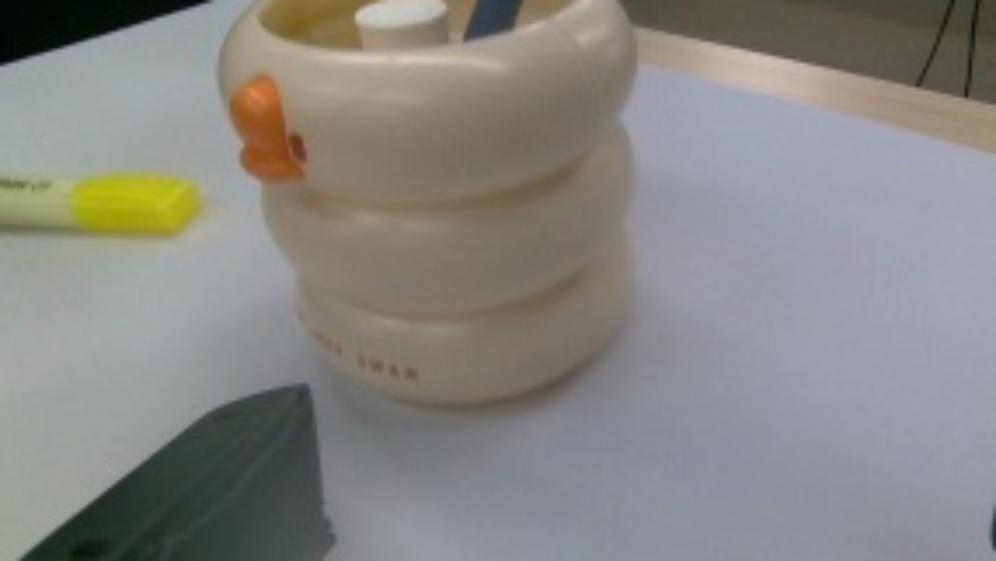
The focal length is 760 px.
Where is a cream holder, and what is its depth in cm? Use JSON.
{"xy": [440, 155], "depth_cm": 16.1}
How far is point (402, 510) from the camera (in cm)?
18.9
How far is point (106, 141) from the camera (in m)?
0.355
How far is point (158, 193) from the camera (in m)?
0.287
